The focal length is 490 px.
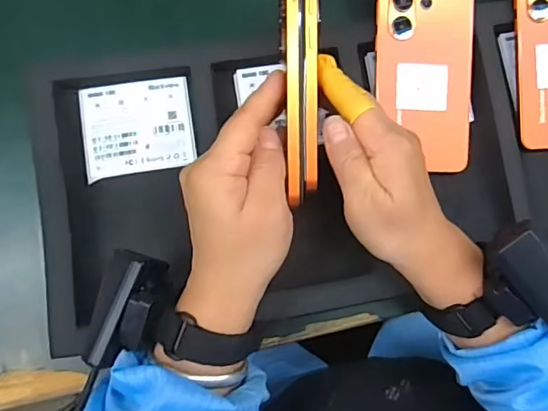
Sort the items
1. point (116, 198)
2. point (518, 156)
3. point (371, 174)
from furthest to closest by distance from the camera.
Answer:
point (116, 198)
point (518, 156)
point (371, 174)

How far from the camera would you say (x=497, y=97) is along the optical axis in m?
0.364

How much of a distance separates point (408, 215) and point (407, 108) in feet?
0.393

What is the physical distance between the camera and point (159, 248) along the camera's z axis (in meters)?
0.400

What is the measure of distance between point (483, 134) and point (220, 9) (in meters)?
0.241

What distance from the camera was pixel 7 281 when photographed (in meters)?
0.401

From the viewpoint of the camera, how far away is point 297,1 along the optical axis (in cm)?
29.9

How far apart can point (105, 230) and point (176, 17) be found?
0.595 ft

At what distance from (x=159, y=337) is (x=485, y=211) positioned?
257 millimetres

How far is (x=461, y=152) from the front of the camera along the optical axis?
1.221 ft

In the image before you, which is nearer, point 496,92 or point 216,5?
point 496,92

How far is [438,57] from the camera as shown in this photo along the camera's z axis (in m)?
0.364

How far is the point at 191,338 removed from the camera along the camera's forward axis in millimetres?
302

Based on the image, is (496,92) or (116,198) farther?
(116,198)

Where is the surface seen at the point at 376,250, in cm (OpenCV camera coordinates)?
(6.5, 2.8, 30.1)

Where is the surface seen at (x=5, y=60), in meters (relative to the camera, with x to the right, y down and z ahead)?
(-0.207, -0.115, 0.410)

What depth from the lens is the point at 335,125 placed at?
0.302 meters

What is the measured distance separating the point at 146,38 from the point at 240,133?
170 millimetres

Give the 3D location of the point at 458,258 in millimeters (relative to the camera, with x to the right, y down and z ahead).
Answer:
(119, 34, 301)

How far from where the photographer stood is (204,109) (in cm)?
39.5

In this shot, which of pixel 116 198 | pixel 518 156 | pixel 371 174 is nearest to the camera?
pixel 371 174

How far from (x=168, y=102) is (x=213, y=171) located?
0.446 feet

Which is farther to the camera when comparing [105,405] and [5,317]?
[5,317]
